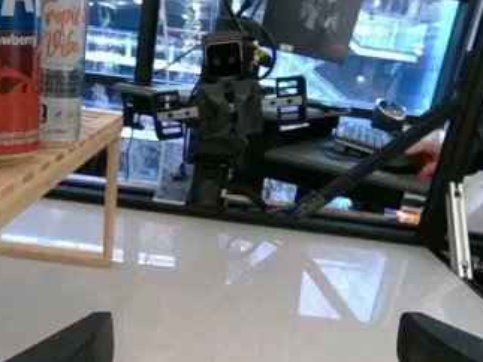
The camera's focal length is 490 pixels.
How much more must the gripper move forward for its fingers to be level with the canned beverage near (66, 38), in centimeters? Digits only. 21.5
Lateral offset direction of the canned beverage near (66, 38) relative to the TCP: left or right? left
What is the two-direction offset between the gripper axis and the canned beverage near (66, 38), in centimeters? 9.6 left / 7.5 up
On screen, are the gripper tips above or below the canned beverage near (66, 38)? below
